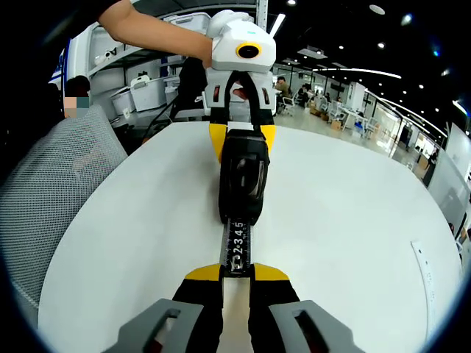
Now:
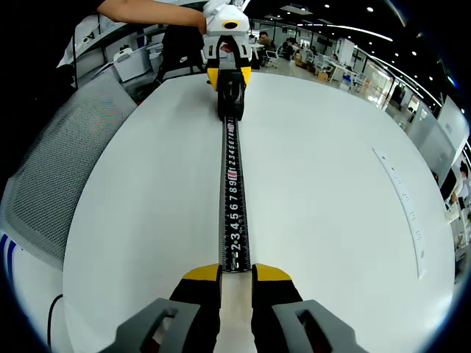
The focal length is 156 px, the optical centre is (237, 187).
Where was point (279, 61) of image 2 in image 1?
[294, 108]
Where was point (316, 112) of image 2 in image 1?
[354, 197]
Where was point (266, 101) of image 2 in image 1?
[293, 181]
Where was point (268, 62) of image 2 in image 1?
[284, 109]
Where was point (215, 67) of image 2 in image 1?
[222, 123]
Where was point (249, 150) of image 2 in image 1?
hidden
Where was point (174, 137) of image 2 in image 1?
[149, 242]
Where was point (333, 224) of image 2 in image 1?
out of view
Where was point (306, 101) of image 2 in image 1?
[340, 177]
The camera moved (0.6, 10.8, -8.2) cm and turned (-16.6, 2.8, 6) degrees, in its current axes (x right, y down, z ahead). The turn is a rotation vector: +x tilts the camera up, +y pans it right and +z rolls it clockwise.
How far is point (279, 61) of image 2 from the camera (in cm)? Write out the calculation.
Match in image 1: (294, 108)
Lens distortion: too large to triangulate
Depth by eye ≈ 362.4 cm
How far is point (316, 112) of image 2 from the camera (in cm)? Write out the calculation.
Match in image 1: (354, 197)
Lens distortion: too large to triangulate
Depth by eye ≈ 30.0 cm
